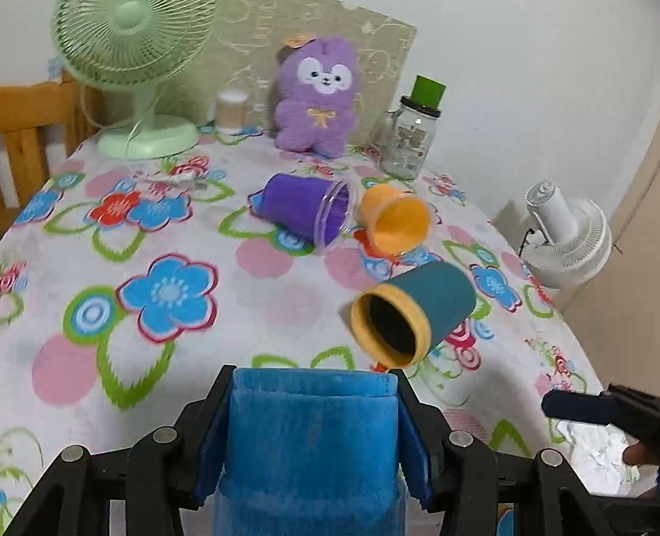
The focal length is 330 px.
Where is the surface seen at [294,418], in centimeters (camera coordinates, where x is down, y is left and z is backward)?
(3.6, 0.8, -7.3)

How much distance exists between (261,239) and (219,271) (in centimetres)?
6.4

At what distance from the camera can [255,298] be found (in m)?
0.261

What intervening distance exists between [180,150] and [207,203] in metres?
0.161

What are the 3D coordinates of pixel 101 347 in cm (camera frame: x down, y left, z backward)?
(5.4, 16.0, -18.4)

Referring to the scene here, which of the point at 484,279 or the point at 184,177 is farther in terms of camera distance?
the point at 484,279

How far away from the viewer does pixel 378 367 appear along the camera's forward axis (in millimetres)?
240

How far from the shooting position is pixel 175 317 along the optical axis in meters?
0.224

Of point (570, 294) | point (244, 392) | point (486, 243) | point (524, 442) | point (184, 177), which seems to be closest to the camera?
point (244, 392)

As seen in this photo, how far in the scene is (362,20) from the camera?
0.471 metres

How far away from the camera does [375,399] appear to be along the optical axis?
0.078 metres

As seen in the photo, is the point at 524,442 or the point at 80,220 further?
the point at 80,220

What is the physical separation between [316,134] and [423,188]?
208 millimetres

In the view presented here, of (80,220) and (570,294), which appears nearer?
(80,220)

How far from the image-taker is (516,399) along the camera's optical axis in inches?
9.83

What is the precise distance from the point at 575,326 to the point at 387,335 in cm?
122.5

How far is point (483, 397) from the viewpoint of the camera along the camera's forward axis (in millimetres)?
243

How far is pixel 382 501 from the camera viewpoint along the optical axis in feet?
0.243

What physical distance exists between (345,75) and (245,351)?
0.473 metres

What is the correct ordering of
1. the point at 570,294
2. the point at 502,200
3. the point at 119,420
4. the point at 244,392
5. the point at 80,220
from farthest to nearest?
the point at 570,294 > the point at 502,200 > the point at 80,220 > the point at 119,420 > the point at 244,392

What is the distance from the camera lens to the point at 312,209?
29.2 cm

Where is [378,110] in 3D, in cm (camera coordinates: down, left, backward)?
(-32.0, -10.0, -60.3)

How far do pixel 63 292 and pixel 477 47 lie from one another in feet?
2.637
